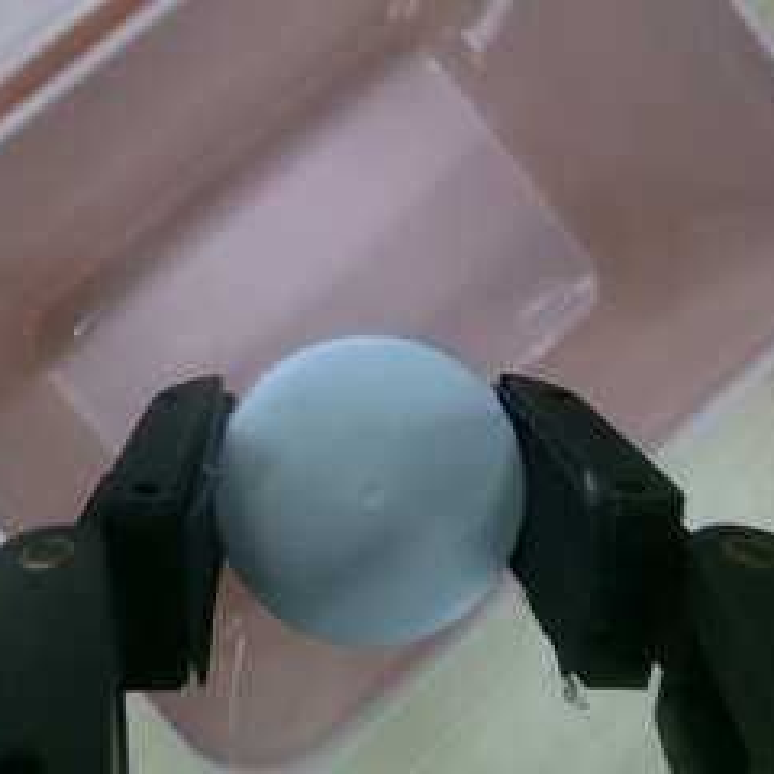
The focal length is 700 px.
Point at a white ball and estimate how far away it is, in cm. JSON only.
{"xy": [372, 488], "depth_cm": 8.9}
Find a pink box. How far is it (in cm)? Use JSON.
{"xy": [546, 185], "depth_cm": 28.5}
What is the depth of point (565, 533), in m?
0.079
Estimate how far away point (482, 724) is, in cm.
30.1
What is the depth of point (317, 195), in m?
0.283
